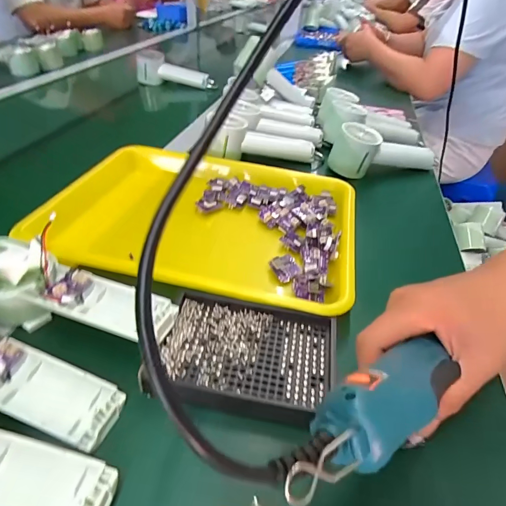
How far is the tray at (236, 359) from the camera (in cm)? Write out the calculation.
Edges: (158, 345), (332, 378)
True size: about 13.8 cm
Apparent size = sqrt((332 - 158)^2 + (378 - 345)^2) = 177 px
Focal length: about 360 px
Depth = focal length * true size / apparent size = 360 * 13.8 / 177 = 28.1 cm
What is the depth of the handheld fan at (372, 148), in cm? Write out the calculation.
Edges: (337, 134), (431, 169)
True size: about 16.0 cm
Apparent size = sqrt((431 - 337)^2 + (169 - 134)^2) = 100 px
Depth = focal length * true size / apparent size = 360 * 16.0 / 100 = 57.6 cm
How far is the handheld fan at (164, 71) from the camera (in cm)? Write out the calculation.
Edges: (136, 74), (213, 80)
True size: about 18.9 cm
Apparent size = sqrt((213 - 136)^2 + (80 - 74)^2) = 77 px
Depth = focal length * true size / apparent size = 360 * 18.9 / 77 = 88.4 cm
